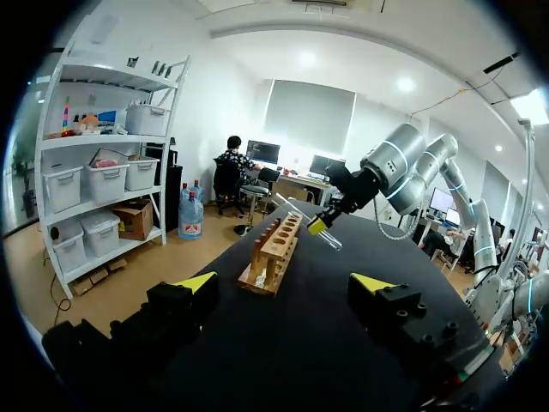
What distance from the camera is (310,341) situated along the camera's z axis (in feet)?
0.65

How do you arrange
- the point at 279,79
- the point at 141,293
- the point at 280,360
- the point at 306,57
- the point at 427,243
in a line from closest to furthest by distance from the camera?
the point at 280,360
the point at 141,293
the point at 306,57
the point at 427,243
the point at 279,79

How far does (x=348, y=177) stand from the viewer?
1.167ft

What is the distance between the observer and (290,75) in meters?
2.35

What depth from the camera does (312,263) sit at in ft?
1.36

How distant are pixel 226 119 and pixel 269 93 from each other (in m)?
1.00

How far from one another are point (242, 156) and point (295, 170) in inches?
37.72

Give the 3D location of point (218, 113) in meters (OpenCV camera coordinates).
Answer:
(-0.944, -1.400, 2.255)

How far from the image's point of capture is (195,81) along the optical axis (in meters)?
1.61

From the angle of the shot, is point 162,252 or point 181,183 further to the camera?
point 181,183

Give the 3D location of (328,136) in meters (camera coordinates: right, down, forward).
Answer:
(0.747, -1.181, 2.708)

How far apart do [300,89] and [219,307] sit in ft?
10.70

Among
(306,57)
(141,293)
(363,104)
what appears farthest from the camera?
(363,104)

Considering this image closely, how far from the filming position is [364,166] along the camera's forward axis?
0.38 m

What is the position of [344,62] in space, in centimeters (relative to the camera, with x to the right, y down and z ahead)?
(75.7, -181.6, 157.9)

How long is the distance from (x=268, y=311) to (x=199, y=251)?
154.5 centimetres

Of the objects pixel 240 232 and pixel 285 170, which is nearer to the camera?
pixel 240 232

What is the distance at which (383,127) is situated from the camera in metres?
2.40

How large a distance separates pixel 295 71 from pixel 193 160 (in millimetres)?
2016

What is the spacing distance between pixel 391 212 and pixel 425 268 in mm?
2739

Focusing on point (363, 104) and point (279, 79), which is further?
point (279, 79)

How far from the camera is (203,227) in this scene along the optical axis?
203.6 centimetres

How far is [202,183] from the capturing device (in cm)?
250.8
